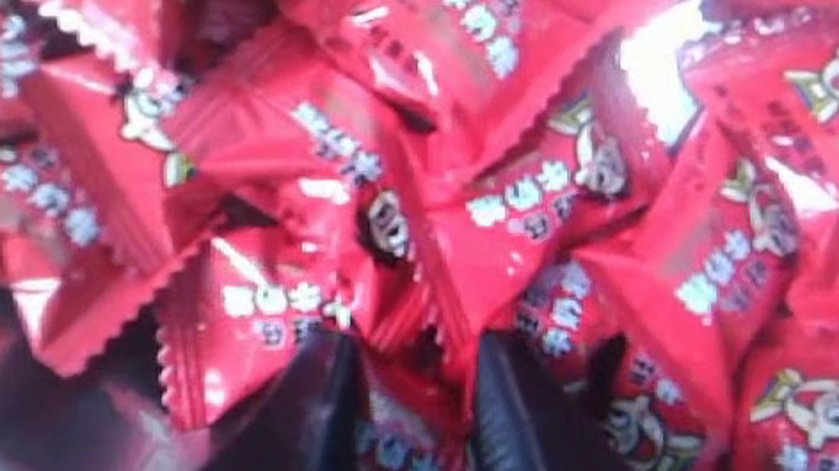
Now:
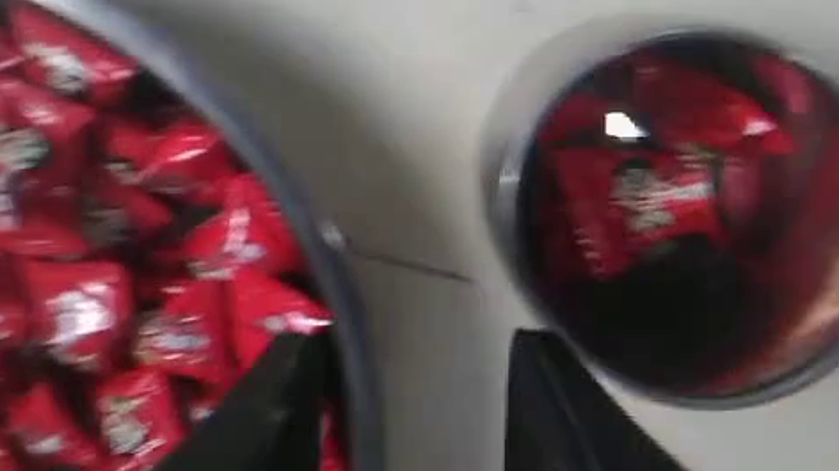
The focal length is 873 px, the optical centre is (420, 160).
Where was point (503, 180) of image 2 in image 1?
out of view
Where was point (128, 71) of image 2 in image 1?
out of view
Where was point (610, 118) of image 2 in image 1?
out of view
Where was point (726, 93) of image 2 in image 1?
out of view
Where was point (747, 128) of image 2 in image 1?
out of view
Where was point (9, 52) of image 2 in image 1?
out of view
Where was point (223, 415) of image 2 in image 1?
on the gripper
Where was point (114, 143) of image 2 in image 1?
out of view
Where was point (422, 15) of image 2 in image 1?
out of view
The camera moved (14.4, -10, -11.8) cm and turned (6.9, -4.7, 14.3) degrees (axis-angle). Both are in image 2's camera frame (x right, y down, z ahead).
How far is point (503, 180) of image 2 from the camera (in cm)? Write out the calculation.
In image 1: out of view, so can't triangulate
Depth ≈ 15.2 cm
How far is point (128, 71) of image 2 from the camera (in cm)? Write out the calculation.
In image 1: out of view, so can't triangulate
Depth ≈ 20.5 cm
